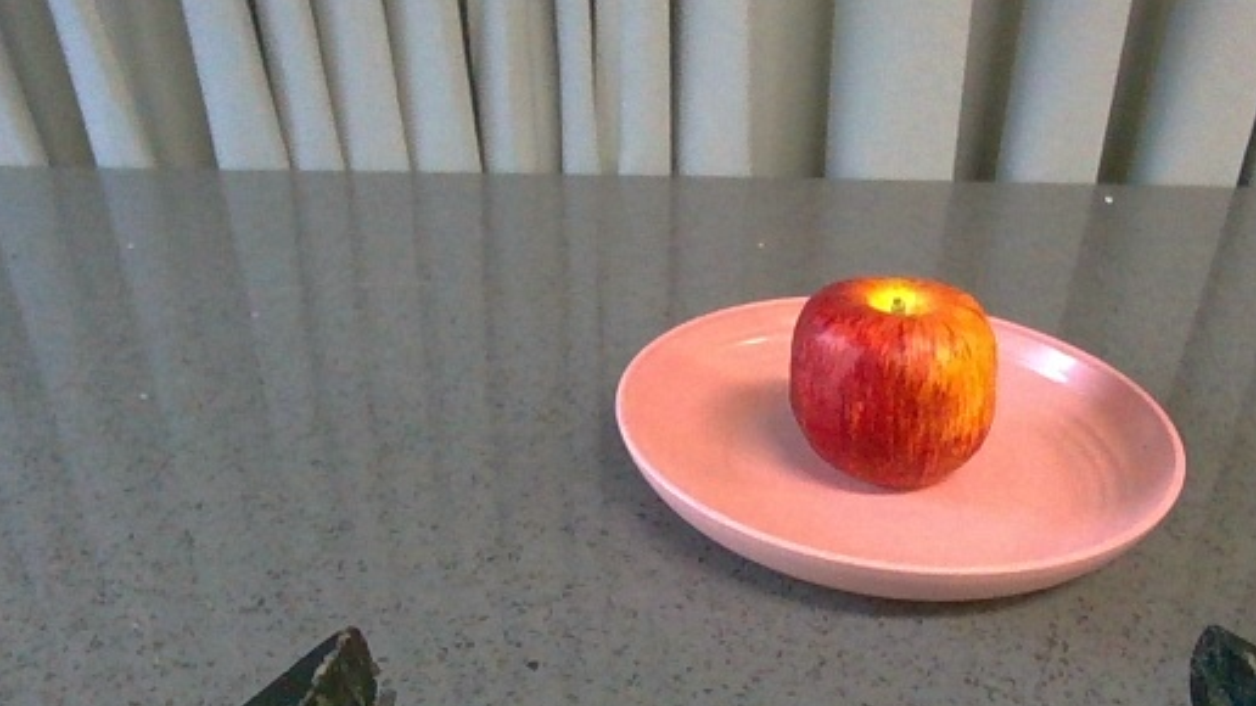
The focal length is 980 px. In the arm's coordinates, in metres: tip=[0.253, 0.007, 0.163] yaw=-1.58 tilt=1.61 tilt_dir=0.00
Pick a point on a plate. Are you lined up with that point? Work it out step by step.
Plate: pixel (1077, 471)
Where the gripper would land if it went straight down: below the picture
Gap right in the picture: about 0.140 m
Gap up in the picture: about 0.227 m
Picture right, in the arm's axes = (cos(yaw), sin(yaw)) = (cos(-1.58), sin(-1.58)) = (-0.009, -1.000)
Picture up, in the arm's axes = (-sin(yaw), cos(yaw)) = (1.000, -0.009)
Move = gap right * picture right + gap up * picture up = 0.140 * (-0.009, -1.000) + 0.227 * (1.000, -0.009) = (0.226, -0.142) m
Goal = tip + move = (0.253, 0.007) + (0.226, -0.142) = (0.479, -0.135) m
Distance to move = sqrt(0.226^2 + (-0.142)^2) = 0.267 m
Lined up (within 0.02 m)? 0.267 >= 0.02, so no
